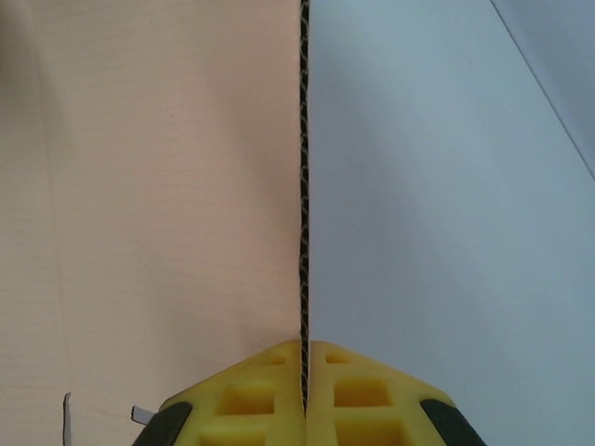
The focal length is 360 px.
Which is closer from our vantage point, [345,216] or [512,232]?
[345,216]

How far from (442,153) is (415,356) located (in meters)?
0.16

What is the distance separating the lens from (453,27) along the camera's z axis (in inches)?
13.64

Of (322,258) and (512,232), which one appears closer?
(322,258)

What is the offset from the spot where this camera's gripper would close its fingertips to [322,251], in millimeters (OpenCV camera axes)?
(13, -17, 139)

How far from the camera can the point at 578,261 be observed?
0.34 m

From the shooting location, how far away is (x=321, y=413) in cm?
6.1

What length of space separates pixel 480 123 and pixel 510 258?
4.89 inches

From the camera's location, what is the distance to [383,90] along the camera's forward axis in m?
0.29

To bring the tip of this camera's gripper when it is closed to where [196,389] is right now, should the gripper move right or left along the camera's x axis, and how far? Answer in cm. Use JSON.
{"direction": "left", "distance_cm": 2.1}

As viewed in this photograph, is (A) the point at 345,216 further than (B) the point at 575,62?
No

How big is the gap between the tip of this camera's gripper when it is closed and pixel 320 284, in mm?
134

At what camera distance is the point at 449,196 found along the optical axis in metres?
0.29

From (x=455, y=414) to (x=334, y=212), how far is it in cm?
18.7

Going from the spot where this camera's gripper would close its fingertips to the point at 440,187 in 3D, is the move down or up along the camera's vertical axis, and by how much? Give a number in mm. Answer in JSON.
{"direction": "up", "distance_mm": 64}

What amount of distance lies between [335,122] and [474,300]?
0.17m

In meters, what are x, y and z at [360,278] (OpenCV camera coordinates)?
(0.040, 0.037, 0.239)

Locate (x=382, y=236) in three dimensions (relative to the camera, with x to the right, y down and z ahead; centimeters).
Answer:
(5.8, 1.0, 25.4)

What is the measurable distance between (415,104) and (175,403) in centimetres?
29.3

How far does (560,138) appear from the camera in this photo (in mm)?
371

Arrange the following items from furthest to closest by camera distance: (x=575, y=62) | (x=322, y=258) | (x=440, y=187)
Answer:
1. (x=575, y=62)
2. (x=440, y=187)
3. (x=322, y=258)

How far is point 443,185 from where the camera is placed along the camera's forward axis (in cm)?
29.0

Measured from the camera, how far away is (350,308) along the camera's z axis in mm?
231

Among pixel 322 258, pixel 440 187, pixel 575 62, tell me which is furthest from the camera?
pixel 575 62

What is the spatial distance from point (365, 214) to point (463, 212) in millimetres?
94

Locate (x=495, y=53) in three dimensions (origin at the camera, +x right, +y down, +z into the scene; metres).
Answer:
(0.197, -0.170, 0.363)

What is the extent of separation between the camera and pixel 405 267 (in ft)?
0.84
